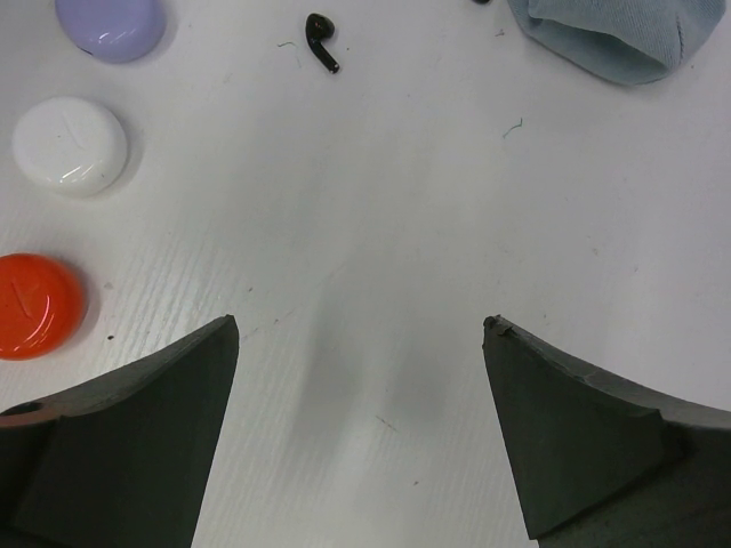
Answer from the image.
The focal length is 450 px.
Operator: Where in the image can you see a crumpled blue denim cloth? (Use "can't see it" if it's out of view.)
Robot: 617,34
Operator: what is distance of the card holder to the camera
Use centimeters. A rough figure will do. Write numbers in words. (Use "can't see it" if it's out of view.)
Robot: can't see it
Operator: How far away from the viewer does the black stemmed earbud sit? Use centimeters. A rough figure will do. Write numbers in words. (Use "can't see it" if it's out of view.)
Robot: twenty-four centimetres
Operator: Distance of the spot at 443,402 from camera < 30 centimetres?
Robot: yes
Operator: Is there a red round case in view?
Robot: yes
